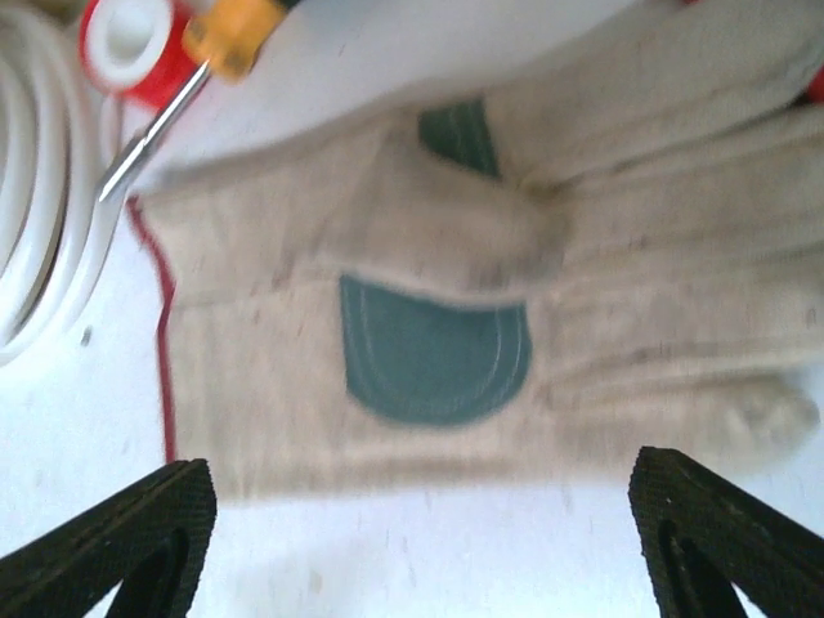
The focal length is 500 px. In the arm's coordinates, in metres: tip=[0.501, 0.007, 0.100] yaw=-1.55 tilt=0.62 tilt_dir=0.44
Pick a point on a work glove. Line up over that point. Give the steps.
Work glove: at (547, 276)
Spot straight below the gripper: (478, 427)
Error right in the image ≈ 0.024 m
Error up in the image ≈ 0.048 m
Image right, in the arm's axes = (cos(yaw), sin(yaw)) = (cos(-1.55), sin(-1.55)) = (0.021, -1.000)
Image up, in the arm's axes = (-sin(yaw), cos(yaw)) = (1.000, 0.021)
Move = error right × image right + error up × image up = 0.024 × (0.021, -1.000) + 0.048 × (1.000, 0.021) = (0.049, -0.023) m
New position = tip + move = (0.501, 0.007) + (0.049, -0.023) = (0.550, -0.016) m
Distance to move = √(0.049² + (-0.023)²) = 0.054 m
Lined up before the move (within 0.02 m)? 0.054 ≥ 0.02, so no
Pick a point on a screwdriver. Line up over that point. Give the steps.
Screwdriver: at (224, 39)
Spot straight below the gripper: (478, 427)
Error right in the image ≈ -0.094 m
Error up in the image ≈ 0.146 m
Image right, in the arm's axes = (cos(yaw), sin(yaw)) = (cos(-1.55), sin(-1.55)) = (0.021, -1.000)
Image up, in the arm's axes = (-sin(yaw), cos(yaw)) = (1.000, 0.021)
Move = error right × image right + error up × image up = -0.094 × (0.021, -1.000) + 0.146 × (1.000, 0.021) = (0.144, 0.097) m
New position = tip + move = (0.501, 0.007) + (0.144, 0.097) = (0.645, 0.104) m
Distance to move = √(0.144² + 0.097²) = 0.174 m
Lined up before the move (within 0.02 m)? 0.174 ≥ 0.02, so no
